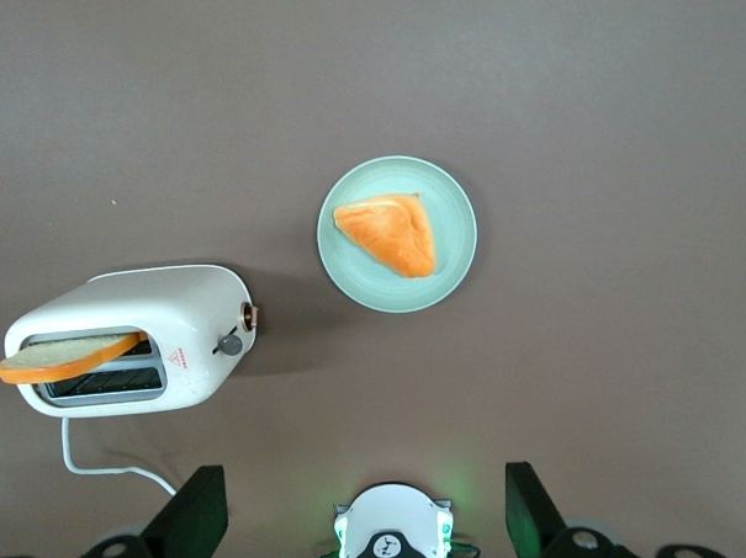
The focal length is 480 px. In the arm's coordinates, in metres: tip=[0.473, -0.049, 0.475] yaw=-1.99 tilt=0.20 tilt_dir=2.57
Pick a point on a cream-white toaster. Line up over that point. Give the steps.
Cream-white toaster: pixel (185, 308)
Spot straight below the gripper: (403, 222)
Offset right in the picture ≈ -0.230 m
Offset up in the picture ≈ -0.067 m
Picture right, in the arm's axes = (cos(yaw), sin(yaw)) = (cos(-1.99), sin(-1.99)) = (-0.407, -0.913)
Picture up, in the arm's axes = (-sin(yaw), cos(yaw)) = (0.913, -0.407)
Move = offset right × picture right + offset up × picture up = -0.230 × (-0.407, -0.913) + (-0.067) × (0.913, -0.407) = (0.032, 0.237) m
Target = tip + move = (0.473, -0.049) + (0.032, 0.237) = (0.505, 0.188) m
Length of the move = √(0.032² + 0.237²) = 0.239 m
Already lined up (within 0.02 m)? 0.239 ≥ 0.02, so no
